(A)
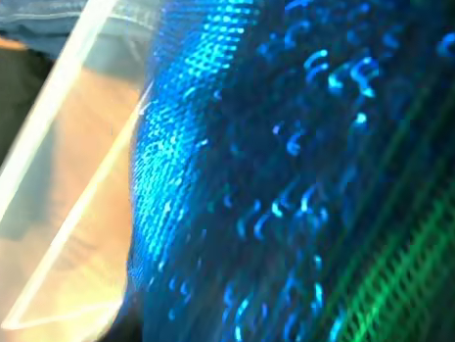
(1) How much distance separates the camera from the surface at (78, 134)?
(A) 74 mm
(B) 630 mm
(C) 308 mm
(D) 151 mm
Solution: (C)
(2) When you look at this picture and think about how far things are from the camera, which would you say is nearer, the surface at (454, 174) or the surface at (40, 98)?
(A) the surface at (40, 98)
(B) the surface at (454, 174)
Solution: (B)
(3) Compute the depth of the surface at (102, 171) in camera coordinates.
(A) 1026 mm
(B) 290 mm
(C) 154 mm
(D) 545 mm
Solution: (B)
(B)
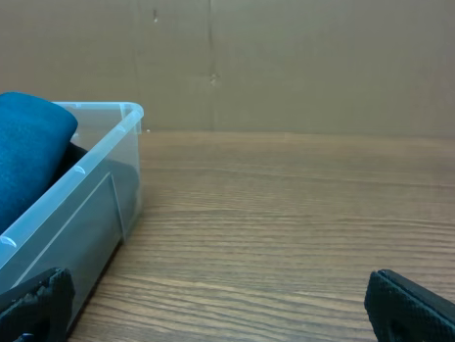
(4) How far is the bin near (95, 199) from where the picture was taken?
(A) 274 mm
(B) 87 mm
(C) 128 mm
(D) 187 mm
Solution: (A)
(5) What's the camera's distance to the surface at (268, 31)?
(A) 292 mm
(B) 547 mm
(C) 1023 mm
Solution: (B)
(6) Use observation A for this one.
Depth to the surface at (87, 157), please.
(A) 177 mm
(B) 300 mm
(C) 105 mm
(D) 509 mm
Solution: (B)
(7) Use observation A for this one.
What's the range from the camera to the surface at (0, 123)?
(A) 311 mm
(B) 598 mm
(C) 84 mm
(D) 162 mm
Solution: (A)
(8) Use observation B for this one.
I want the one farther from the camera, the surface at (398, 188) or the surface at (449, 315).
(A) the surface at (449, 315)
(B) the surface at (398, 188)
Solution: (B)
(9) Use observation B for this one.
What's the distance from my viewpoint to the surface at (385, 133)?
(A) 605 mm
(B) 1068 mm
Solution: (A)
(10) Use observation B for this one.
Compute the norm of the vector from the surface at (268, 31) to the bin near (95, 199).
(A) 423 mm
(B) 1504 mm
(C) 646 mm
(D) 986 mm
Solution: (A)
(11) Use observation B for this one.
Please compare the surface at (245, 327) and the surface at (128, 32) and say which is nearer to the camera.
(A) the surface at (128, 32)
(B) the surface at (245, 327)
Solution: (B)
